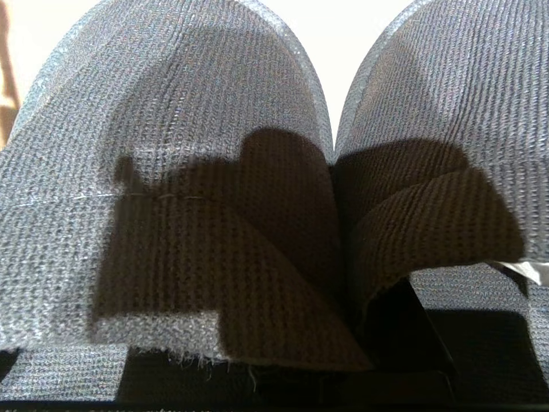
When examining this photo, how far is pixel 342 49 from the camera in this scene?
1.369ft

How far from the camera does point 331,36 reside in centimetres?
41.5

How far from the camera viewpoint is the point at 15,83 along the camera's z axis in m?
0.466

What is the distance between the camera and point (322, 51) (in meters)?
0.421

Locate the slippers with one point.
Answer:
(332, 189)
